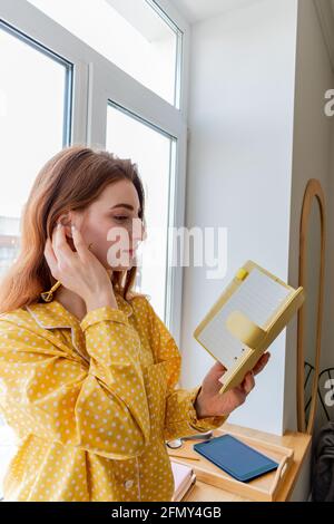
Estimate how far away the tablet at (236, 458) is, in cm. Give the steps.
Edge pixels: (193, 446), (277, 466)
Real span ≈ 26.4 cm
Apparent span = sqrt((277 - 193)^2 + (466 - 446)^2) = 86 px
Focal length ≈ 380 px
Depth = focal length * real span / apparent span = 380 * 26.4 / 86 = 116.7 cm
